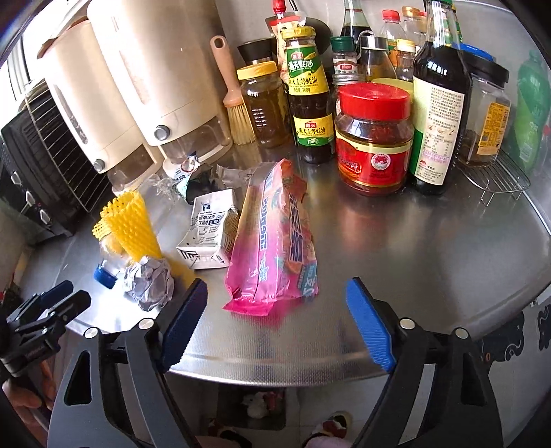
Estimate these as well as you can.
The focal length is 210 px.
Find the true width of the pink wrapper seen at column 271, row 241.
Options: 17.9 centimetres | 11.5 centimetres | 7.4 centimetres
7.4 centimetres
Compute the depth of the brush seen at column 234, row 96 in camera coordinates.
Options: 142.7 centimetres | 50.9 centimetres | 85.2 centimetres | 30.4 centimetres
30.4 centimetres
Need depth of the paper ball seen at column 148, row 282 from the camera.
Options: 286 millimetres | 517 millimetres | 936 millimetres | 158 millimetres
158 millimetres
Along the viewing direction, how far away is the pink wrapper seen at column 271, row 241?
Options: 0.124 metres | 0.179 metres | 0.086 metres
0.179 metres
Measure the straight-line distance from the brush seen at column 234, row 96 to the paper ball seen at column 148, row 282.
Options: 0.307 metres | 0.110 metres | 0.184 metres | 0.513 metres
0.307 metres
